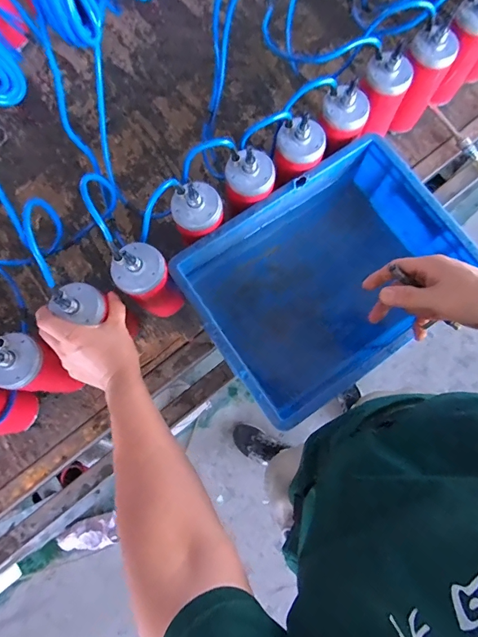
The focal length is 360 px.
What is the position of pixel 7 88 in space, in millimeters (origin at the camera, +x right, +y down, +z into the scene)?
(-254, -253, 399)

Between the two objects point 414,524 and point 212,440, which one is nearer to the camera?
point 414,524

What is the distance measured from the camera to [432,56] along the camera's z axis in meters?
0.59

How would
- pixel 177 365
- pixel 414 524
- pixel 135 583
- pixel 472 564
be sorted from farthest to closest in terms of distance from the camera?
pixel 177 365, pixel 135 583, pixel 414 524, pixel 472 564

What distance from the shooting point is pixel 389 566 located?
0.23 m

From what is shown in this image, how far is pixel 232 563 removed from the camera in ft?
1.10

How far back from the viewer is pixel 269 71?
2.543 feet

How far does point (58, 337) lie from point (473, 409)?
1.585 ft

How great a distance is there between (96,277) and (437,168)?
0.71 m

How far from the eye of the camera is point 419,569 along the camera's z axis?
21.4cm

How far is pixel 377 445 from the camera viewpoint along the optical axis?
0.38 metres

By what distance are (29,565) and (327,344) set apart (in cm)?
139.5

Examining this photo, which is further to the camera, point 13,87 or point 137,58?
point 137,58

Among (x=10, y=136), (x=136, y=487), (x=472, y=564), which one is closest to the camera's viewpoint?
(x=472, y=564)

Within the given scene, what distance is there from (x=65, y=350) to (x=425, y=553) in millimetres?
439

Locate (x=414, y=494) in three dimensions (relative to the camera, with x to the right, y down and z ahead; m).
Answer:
(0.129, 0.129, 0.269)

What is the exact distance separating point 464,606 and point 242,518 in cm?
129.3

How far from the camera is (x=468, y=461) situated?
0.27m

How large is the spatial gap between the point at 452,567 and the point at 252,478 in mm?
1249

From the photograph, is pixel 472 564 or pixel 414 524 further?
pixel 414 524

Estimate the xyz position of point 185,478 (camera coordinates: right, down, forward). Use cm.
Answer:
(-5.6, 16.9, 39.0)

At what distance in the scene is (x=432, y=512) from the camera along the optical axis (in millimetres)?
241

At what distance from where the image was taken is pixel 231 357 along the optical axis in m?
0.52
